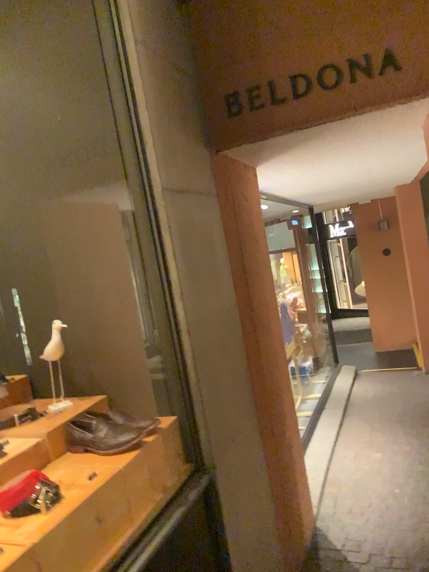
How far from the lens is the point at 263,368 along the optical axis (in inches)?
91.5

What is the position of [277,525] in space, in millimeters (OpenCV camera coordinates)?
(301, 1162, 2256)

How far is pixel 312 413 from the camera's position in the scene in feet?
15.8

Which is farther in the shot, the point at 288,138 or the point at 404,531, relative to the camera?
the point at 404,531

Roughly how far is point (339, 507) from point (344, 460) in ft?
2.43

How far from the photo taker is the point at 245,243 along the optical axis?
2.42m

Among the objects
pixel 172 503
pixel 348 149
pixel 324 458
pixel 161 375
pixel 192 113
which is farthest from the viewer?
pixel 324 458

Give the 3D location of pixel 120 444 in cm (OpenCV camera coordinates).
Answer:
(-29, 51, 147)

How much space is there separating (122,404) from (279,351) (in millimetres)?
1015

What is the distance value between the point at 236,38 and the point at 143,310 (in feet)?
3.99

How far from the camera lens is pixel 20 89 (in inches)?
70.4

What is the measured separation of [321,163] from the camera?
297 cm

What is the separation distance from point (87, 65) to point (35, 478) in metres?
1.34

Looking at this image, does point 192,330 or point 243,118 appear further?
point 243,118

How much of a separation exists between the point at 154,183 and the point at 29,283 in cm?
68

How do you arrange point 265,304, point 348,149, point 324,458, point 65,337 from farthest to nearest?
point 324,458, point 348,149, point 265,304, point 65,337

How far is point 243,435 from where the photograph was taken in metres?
2.06

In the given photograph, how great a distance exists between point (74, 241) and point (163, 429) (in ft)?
2.48

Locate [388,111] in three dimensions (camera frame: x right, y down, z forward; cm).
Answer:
(73, -69, 197)

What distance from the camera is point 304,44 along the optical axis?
6.29 ft

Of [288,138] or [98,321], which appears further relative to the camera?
[288,138]

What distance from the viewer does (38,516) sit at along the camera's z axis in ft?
3.75

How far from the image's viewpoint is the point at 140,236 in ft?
5.48
